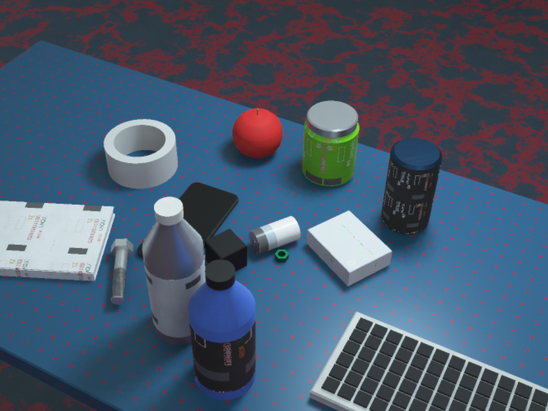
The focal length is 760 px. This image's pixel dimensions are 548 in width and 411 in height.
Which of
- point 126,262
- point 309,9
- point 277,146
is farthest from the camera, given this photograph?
point 309,9

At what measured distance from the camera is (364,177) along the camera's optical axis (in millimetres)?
1131

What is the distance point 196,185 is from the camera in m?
1.10

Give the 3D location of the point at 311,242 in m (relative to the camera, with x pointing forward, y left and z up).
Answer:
(1.016, -0.049, -0.049)

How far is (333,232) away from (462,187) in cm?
23.2

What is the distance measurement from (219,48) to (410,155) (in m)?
1.74

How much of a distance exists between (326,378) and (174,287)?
7.82 inches

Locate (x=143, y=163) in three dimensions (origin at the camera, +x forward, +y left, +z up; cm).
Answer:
(107.5, 18.4, 5.9)

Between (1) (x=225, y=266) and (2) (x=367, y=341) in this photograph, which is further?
(2) (x=367, y=341)

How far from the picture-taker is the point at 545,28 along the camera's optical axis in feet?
8.94

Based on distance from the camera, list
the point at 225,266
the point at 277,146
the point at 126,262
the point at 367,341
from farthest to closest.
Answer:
the point at 277,146 → the point at 126,262 → the point at 367,341 → the point at 225,266

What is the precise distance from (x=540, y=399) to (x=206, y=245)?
433mm

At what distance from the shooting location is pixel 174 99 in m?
1.27

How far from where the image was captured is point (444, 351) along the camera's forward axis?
2.893ft

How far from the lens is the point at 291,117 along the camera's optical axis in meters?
2.32

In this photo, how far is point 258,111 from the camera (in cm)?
111.9

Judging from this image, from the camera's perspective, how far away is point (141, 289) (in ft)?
3.17

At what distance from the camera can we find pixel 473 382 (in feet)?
2.80

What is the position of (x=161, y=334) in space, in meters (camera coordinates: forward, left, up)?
(0.902, 0.134, -0.153)

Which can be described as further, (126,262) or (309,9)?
(309,9)

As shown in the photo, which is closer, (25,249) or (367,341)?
(367,341)

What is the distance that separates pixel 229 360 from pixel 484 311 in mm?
343

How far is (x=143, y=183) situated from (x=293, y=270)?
0.872 ft
